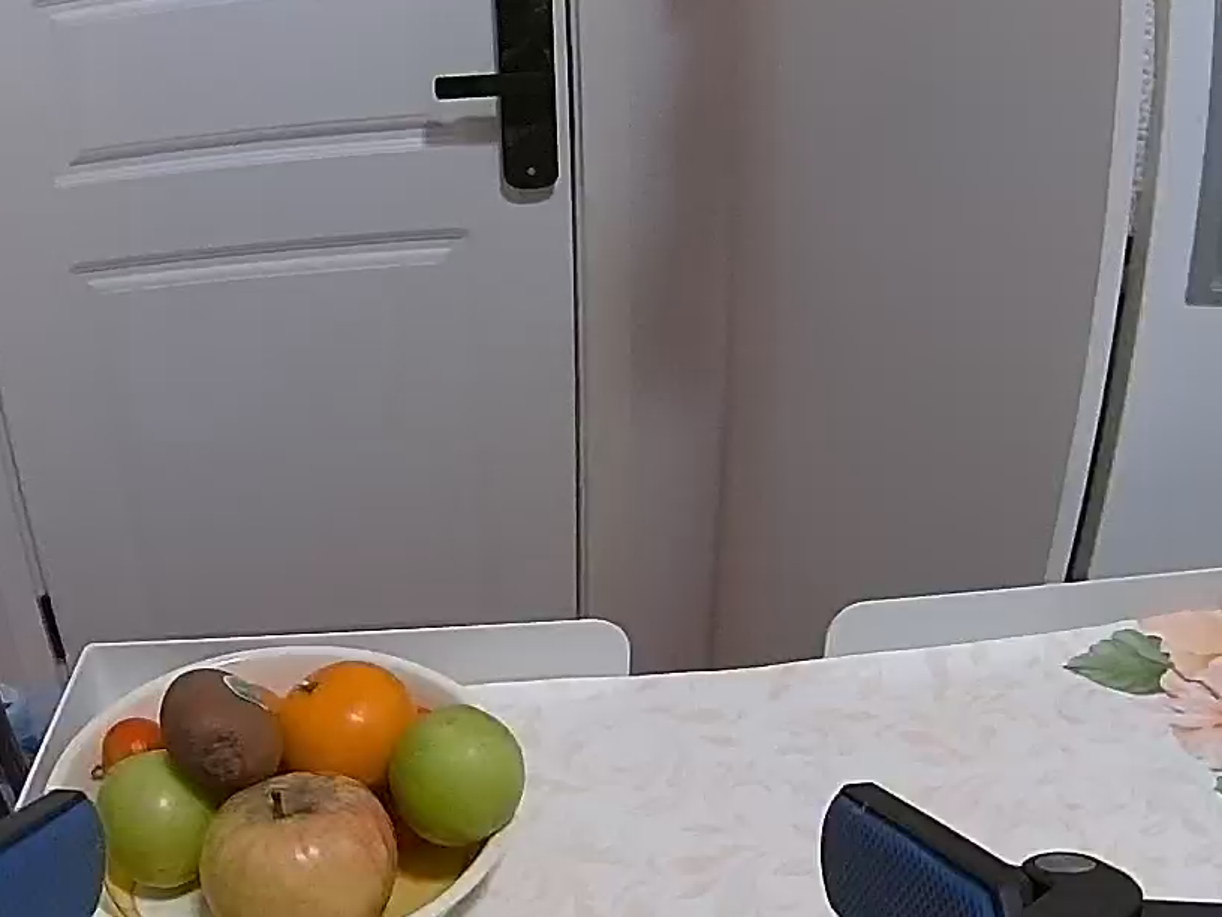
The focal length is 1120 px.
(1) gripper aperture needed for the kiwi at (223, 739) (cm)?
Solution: It measures about 4.1 centimetres.
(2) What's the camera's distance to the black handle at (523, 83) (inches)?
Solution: Close to 48.3 inches.
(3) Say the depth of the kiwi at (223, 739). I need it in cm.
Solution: Maybe 40.9 centimetres.
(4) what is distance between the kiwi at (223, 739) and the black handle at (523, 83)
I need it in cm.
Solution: It's about 103.3 centimetres.
